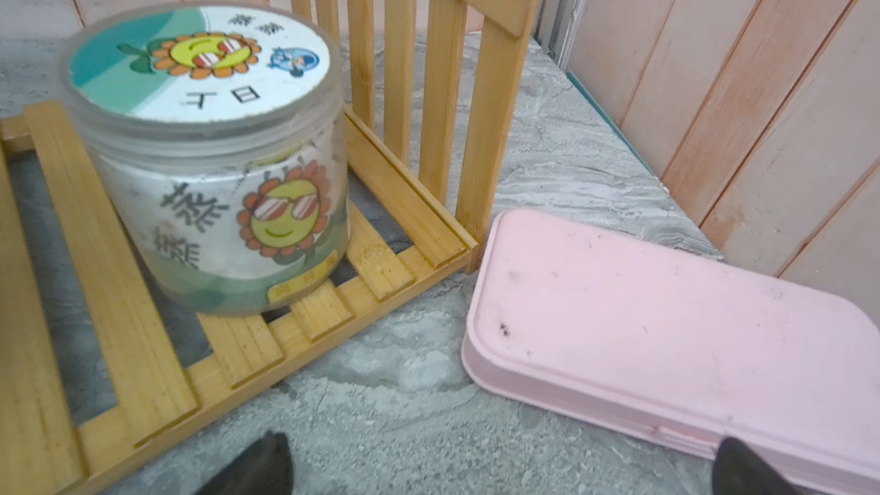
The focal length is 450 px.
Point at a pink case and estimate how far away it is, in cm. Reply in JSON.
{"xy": [644, 339], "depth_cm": 20.1}
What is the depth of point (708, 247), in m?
0.297
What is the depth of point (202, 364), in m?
0.174
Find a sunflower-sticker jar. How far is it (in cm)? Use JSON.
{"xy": [200, 89], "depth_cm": 14.0}
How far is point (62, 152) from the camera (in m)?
0.232
